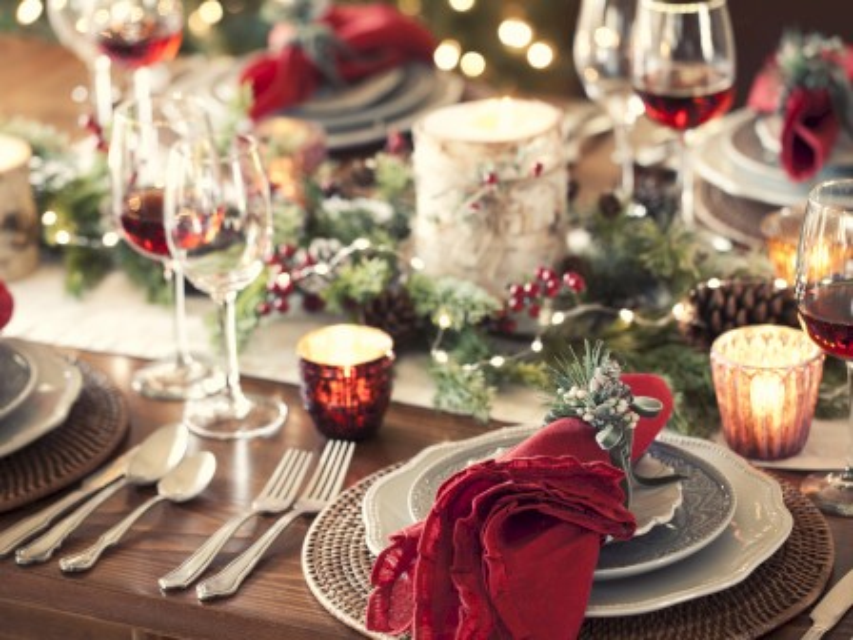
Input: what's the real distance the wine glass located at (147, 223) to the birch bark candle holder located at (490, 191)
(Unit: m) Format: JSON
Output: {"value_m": 0.26}
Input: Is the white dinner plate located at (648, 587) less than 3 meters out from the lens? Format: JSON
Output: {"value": true}
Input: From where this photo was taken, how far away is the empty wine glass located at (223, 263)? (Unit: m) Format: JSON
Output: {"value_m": 1.71}
